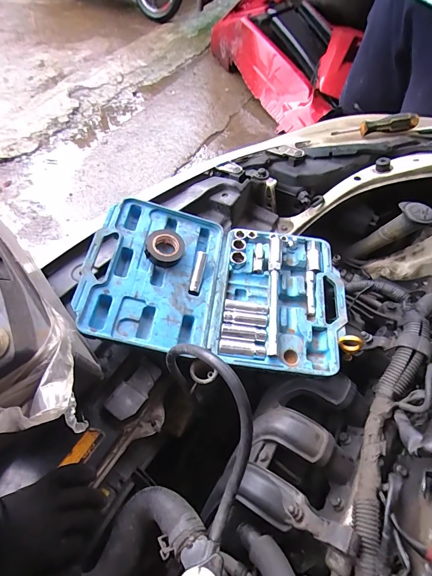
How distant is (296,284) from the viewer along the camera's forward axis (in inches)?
20.81

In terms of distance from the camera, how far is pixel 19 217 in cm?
152.0

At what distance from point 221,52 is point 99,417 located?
2447mm

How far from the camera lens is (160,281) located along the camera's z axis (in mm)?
497

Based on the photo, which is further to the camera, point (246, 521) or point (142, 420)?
point (142, 420)

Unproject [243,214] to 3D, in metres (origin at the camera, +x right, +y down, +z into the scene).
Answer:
(0.055, -0.147, 0.653)

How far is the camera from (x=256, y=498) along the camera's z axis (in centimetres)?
40.0

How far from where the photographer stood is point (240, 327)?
1.583 ft

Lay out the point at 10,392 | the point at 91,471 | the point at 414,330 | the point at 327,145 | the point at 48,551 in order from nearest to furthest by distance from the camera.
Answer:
the point at 10,392 < the point at 48,551 < the point at 91,471 < the point at 414,330 < the point at 327,145

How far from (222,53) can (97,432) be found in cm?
246.7

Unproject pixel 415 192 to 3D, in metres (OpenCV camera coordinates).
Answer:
(0.419, -0.201, 0.694)

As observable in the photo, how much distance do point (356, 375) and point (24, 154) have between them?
1.88m

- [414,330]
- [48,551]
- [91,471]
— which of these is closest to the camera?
[48,551]

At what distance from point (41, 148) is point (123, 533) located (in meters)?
1.87

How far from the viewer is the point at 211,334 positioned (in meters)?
0.47

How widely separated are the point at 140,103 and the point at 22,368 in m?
2.23

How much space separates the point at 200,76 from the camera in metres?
2.22

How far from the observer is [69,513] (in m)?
0.37

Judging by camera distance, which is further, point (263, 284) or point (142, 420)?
point (263, 284)

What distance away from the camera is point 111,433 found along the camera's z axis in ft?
1.44

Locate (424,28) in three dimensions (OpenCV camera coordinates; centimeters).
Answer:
(54.9, -68.3, 86.8)

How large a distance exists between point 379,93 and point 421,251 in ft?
2.52
